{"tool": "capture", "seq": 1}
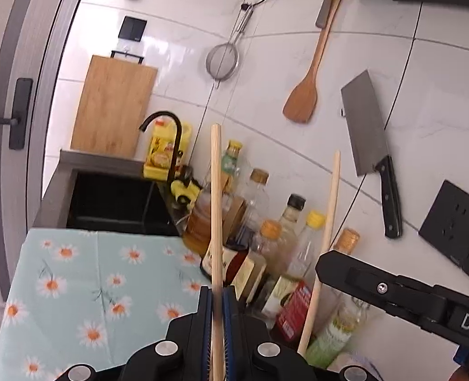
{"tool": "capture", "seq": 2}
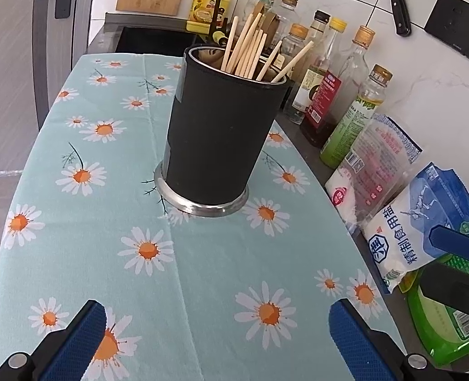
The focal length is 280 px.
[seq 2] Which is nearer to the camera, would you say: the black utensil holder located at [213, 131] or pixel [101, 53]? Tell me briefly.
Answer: The black utensil holder located at [213, 131] sits closer.
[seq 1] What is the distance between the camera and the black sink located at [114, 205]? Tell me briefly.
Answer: Estimated at 101.1 cm.
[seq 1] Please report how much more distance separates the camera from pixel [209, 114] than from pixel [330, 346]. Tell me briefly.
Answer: I'd say 69.9 cm.
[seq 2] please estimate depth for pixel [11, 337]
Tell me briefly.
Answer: It's about 15.3 cm away.
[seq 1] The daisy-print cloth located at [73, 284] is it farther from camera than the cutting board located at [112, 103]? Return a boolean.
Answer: False
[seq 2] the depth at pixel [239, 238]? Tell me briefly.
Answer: 30.9 cm.
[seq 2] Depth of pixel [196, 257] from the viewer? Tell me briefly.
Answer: Roughly 27.4 cm from the viewpoint.
